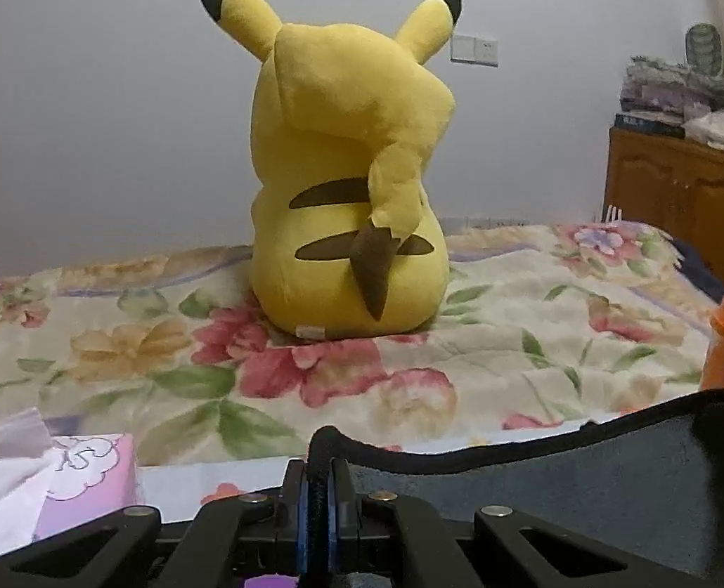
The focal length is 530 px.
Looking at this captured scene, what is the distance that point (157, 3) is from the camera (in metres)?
1.237

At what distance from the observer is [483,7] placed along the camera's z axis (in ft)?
4.876

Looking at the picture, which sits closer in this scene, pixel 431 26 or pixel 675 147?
pixel 431 26

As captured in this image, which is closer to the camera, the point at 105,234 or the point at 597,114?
the point at 105,234

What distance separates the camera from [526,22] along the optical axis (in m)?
1.534

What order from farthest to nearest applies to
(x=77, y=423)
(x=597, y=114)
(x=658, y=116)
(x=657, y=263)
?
(x=597, y=114)
(x=658, y=116)
(x=657, y=263)
(x=77, y=423)

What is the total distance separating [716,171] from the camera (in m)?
1.289

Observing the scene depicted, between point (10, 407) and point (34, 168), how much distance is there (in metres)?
1.179

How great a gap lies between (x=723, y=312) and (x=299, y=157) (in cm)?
44.2

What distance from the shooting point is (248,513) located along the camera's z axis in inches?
3.69

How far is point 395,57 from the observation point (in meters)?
0.506

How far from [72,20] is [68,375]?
122.7cm

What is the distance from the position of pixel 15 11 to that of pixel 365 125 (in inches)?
52.55

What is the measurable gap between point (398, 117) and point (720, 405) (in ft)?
1.276

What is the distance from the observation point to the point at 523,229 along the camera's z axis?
37.55 inches

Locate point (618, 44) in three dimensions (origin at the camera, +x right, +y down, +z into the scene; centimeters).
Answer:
(96.0, -94.9, 162.2)

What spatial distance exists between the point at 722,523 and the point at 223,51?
151.8 centimetres

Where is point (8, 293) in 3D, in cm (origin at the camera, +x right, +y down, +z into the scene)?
(-51.6, -1.4, 64.4)

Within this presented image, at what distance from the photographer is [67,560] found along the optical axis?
0.068 m

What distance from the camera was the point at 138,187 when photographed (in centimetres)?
141.3

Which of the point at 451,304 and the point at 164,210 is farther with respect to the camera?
the point at 164,210

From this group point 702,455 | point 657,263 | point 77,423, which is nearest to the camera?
point 702,455

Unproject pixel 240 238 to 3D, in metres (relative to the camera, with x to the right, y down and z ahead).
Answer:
(-0.365, -0.171, 1.547)
